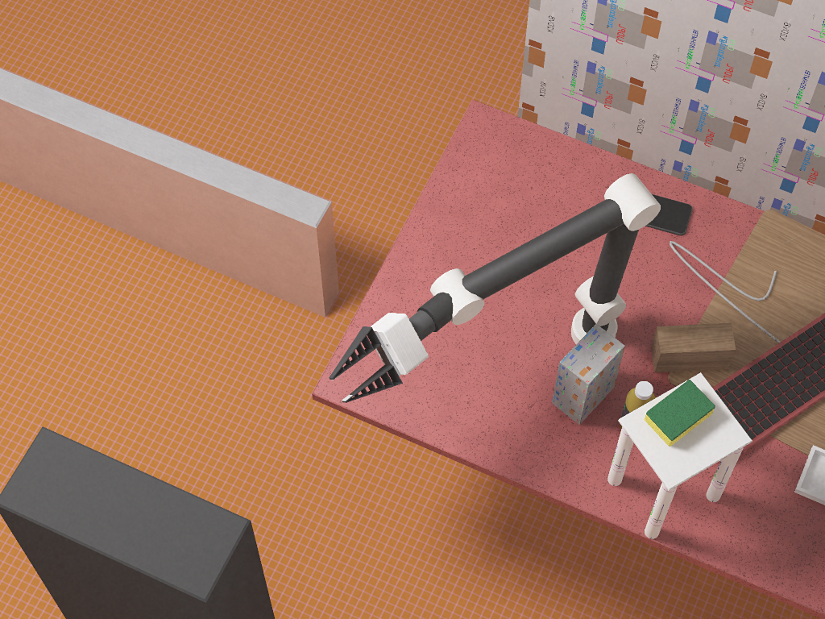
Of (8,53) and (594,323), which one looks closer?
(594,323)

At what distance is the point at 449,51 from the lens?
13.680 ft

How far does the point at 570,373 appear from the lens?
2826 mm

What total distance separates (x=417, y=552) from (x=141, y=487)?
34.39 inches

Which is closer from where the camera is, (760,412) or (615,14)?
(760,412)

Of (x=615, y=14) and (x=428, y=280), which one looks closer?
(x=428, y=280)

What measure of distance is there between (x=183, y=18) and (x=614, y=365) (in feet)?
6.08

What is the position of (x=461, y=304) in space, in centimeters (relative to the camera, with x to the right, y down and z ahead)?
(8.0, -0.9, 267.6)

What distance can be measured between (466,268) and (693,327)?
0.45 metres

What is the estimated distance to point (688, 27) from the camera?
333.5 cm

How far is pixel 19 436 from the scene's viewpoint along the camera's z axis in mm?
3669

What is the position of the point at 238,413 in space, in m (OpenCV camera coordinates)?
(-0.394, 0.237, 3.695)

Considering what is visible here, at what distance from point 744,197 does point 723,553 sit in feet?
3.77

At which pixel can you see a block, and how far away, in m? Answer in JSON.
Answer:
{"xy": [693, 347], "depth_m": 2.940}

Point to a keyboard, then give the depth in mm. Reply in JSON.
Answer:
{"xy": [777, 383], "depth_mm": 2977}

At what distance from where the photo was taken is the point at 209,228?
3.68m

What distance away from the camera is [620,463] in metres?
2.81

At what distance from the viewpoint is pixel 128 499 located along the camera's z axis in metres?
2.84

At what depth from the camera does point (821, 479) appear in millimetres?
2904
